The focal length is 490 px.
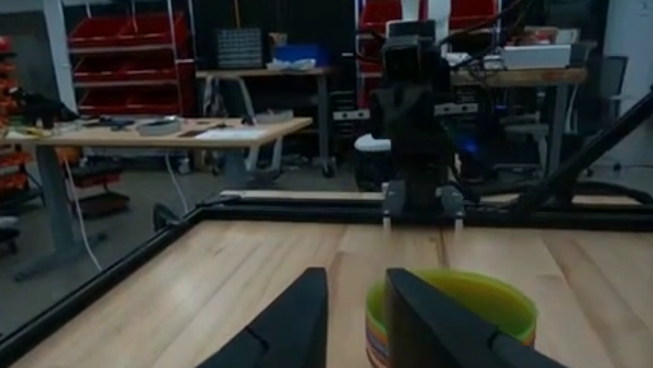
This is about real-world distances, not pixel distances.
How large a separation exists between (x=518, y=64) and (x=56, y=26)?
4.75 meters

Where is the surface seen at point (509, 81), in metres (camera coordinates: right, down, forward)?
(0.825, -0.462, 2.243)

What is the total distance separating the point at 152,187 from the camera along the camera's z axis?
4.42 m

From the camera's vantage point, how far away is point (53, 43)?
5122mm

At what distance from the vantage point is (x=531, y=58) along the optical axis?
2284mm

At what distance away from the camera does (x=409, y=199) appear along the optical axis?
30.26 inches

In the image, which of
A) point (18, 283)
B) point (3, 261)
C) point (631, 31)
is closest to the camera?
point (18, 283)

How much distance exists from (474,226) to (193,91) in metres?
4.34

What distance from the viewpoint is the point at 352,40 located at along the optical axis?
14.503 feet

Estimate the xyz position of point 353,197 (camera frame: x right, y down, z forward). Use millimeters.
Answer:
(49, 26, 897)

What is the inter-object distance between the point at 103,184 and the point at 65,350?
11.511ft

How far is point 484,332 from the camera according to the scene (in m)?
0.07

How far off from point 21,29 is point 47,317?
5.73m

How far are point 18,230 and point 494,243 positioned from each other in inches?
135.08

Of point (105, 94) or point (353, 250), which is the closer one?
point (353, 250)

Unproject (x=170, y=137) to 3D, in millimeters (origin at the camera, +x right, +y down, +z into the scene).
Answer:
(-712, -212, 2239)

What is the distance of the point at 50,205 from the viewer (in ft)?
9.84

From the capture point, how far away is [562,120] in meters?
2.27

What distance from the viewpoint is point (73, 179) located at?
345.3 centimetres

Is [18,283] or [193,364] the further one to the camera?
[18,283]

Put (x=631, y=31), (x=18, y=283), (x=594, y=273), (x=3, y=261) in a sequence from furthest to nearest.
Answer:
(x=631, y=31) > (x=3, y=261) > (x=18, y=283) > (x=594, y=273)

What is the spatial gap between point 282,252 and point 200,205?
0.26 m

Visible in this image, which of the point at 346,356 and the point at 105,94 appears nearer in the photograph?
the point at 346,356
